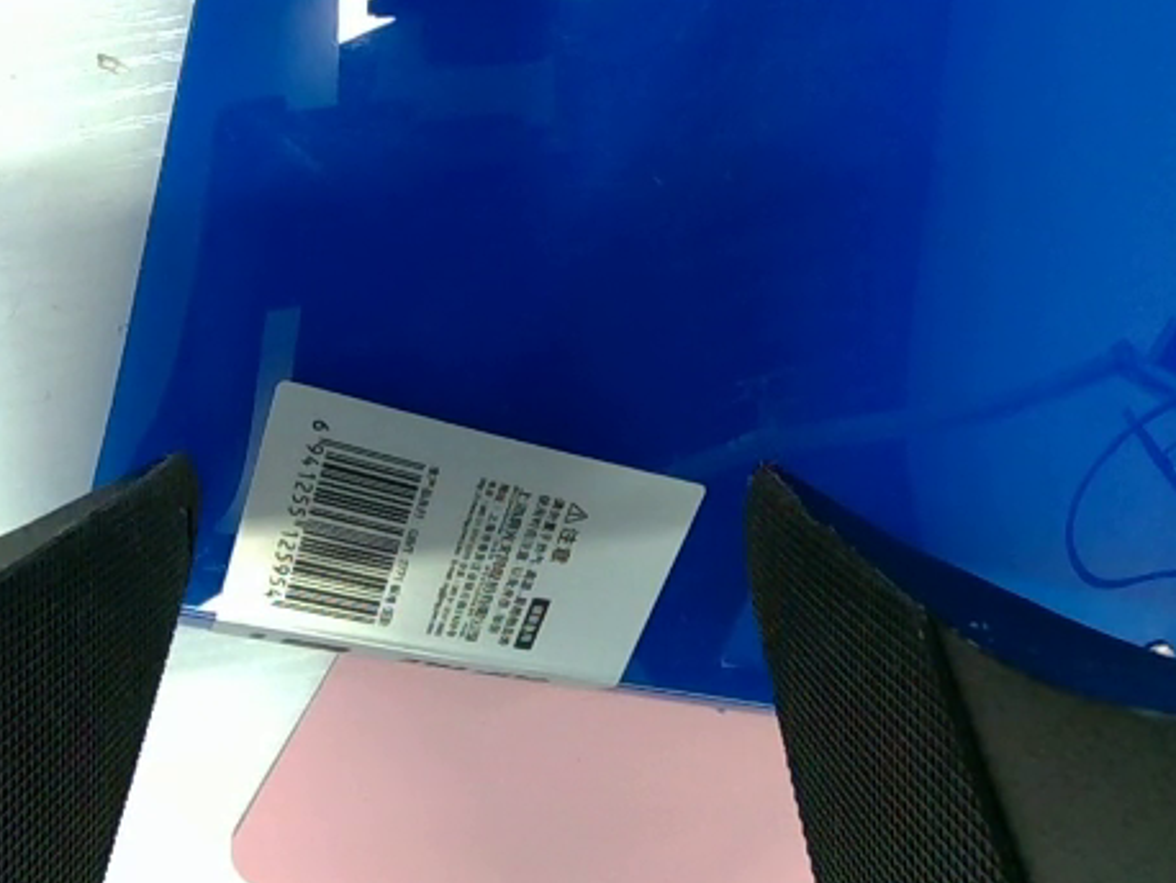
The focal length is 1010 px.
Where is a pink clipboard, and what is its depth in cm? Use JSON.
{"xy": [589, 825], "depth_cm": 21.3}
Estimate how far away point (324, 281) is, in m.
0.151
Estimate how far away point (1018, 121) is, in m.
0.154
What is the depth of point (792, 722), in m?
0.124
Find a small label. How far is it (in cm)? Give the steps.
Pixel: (399, 532)
Opposite edges: (247, 500), (652, 602)
Span in the image = √((652 − 247)² + (602 − 500)²) = 418 px
True span ≈ 7.6 cm
Depth = focal length × true span ÷ span in the image = 1010 × 7.6 ÷ 418 = 18.4 cm
